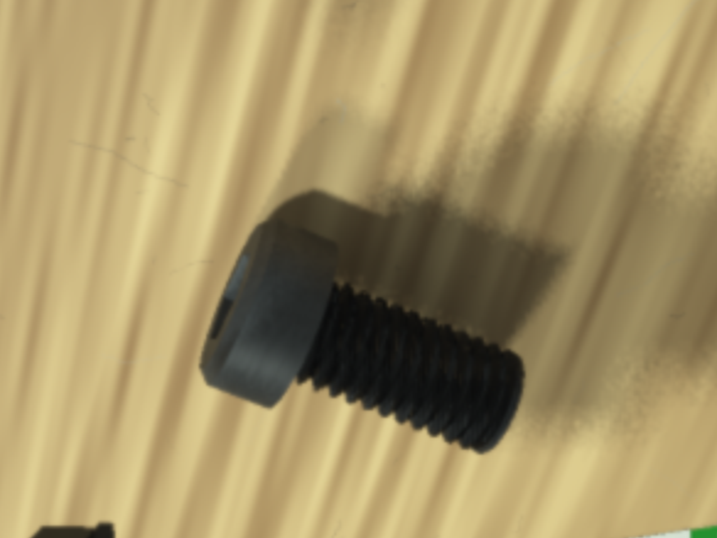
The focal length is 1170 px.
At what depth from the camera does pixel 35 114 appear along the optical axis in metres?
0.160

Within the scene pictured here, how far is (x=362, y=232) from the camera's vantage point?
169 mm

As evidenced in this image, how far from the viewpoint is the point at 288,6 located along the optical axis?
15.5cm

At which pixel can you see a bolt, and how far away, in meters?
(352, 345), 0.157 meters

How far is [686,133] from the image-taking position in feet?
0.538

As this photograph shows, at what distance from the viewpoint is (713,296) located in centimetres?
17.5

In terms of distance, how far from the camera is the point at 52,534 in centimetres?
11.5

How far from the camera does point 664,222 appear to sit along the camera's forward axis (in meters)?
0.170
